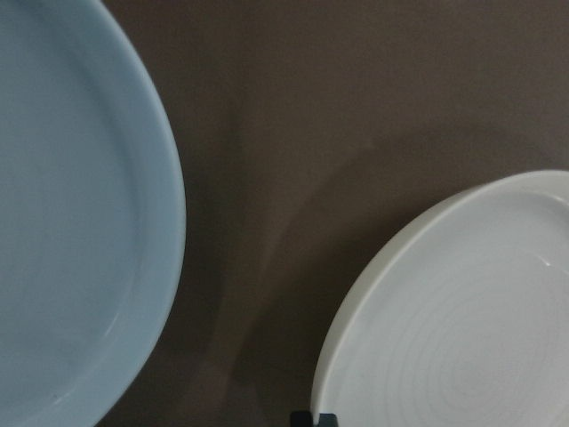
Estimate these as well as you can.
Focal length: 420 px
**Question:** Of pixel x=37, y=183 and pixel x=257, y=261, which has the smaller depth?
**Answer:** pixel x=37, y=183

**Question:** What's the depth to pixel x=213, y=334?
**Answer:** 15.6 cm

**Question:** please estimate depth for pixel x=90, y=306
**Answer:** 13.8 cm

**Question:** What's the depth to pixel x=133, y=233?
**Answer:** 13.6 cm

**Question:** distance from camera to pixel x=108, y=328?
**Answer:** 14.0 cm

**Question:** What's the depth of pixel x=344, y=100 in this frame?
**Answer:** 15.3 cm

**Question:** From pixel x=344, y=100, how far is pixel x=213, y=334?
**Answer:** 9.9 cm

